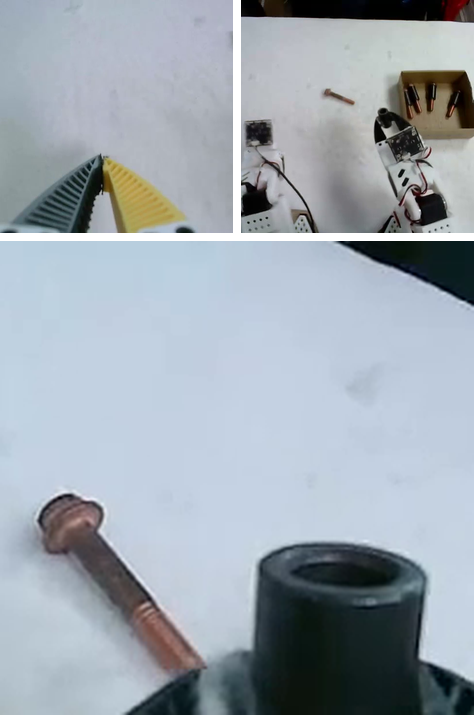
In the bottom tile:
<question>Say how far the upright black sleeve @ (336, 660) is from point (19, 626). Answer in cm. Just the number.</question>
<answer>20.5</answer>
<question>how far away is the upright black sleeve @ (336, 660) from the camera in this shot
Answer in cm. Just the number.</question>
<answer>11.5</answer>
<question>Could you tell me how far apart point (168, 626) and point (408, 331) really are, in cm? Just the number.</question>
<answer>22.8</answer>
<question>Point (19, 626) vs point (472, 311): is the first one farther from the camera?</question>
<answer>No.</answer>
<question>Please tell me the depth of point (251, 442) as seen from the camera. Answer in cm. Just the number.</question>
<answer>39.1</answer>
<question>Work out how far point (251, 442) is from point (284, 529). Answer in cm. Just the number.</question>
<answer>4.7</answer>
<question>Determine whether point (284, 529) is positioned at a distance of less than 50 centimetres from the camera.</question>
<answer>Yes.</answer>
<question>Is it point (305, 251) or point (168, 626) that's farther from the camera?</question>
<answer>point (305, 251)</answer>
